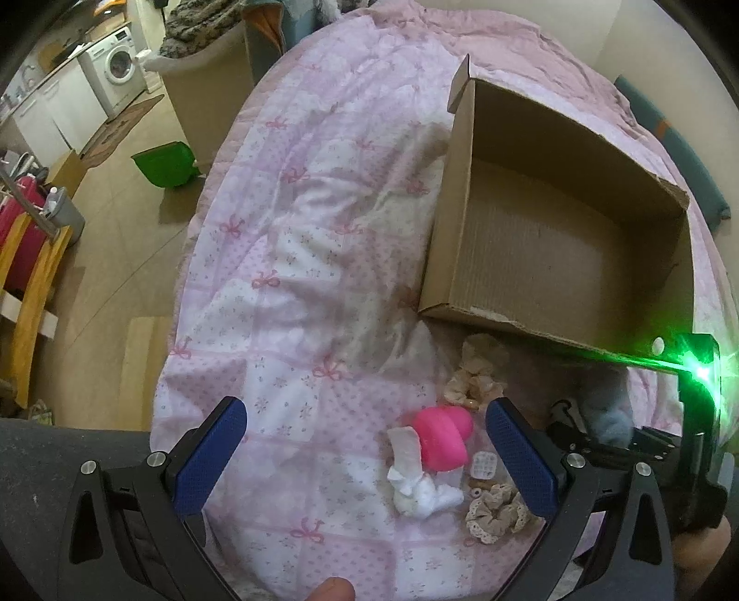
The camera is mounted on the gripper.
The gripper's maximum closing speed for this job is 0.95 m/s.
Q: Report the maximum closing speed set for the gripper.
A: The maximum closing speed is 0.95 m/s.
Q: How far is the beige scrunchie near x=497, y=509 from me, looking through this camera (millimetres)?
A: Roughly 159 millimetres
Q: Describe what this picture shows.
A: A gripper is held over a pink and white patterned quilt with an open cardboard box, scrunchies and other small items on it, while a washing machine stands in the background.
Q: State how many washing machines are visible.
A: There is one washing machine visible.
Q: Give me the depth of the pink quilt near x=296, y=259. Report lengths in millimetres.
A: Roughly 232 millimetres
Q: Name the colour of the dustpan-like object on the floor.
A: It is green.
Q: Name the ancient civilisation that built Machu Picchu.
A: Machu Picchu was built by the Inca civilisation.
